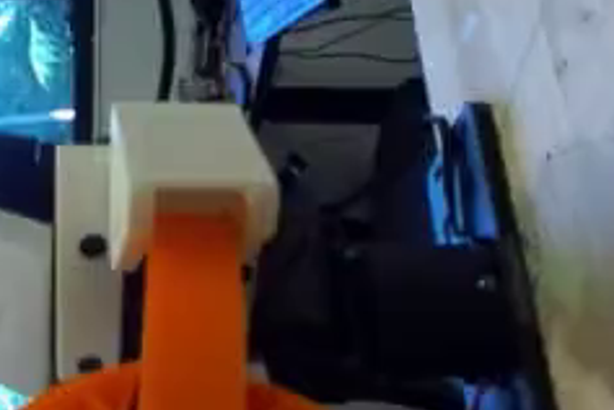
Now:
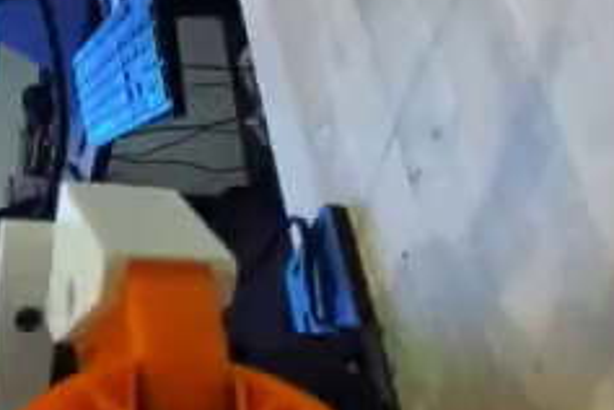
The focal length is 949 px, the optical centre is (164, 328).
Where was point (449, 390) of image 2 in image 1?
[589, 311]
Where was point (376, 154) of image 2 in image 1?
[522, 43]
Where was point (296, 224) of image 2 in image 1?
[438, 124]
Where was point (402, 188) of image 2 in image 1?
[548, 81]
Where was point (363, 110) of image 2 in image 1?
out of view
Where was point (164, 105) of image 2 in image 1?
out of view
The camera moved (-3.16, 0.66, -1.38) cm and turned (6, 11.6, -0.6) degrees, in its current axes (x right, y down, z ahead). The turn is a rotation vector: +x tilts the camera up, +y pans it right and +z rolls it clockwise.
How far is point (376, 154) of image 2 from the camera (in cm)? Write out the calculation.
In image 1: (522, 43)
Lens distortion: small
Without the rotation = (522, 43) rotated by (-6, -11.6, 0.6) degrees = (312, 163)
Shift in x = 312 - 376 = -64 px
Pixels from centre = 312 - 164 = 148 px
Depth = (focal length * move right - pixels from centre * move ahead) / shift = (949 * (-3.16) - 148 * (-1.38)) / (-64) = (-2998.84 - (-204.24)) / (-64) = -2794.6 / (-64) = 43.7 cm
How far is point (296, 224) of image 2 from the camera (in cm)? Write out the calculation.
In image 1: (438, 124)
Lens distortion: small
Without the rotation = (438, 124) rotated by (-6, -11.6, 0.6) degrees = (237, 234)
Shift in x = 237 - 296 = -59 px
Pixels from centre = 237 - 164 = 73 px
Depth = (focal length * move right - pixels from centre * move ahead) / shift = (949 * (-3.16) - 73 * (-1.38)) / (-59) = (-2998.84 - (-100.74)) / (-59) = -2898.1 / (-59) = 49.1 cm
